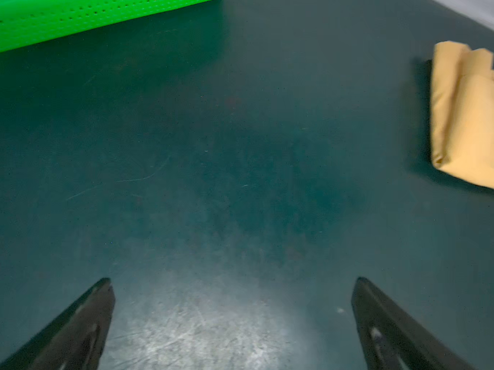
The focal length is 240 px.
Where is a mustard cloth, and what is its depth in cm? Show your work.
Pixel: (485, 102)
Endpoints: (490, 52), (490, 187)
Span in the image = 187 − 52 = 135 px
Actual span ≈ 20.0 cm
Distance = focal length × actual span ÷ span in the image = 240 × 20.0 ÷ 135 = 35.6 cm
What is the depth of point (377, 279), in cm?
32.7
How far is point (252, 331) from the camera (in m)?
0.27
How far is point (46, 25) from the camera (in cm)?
21.8
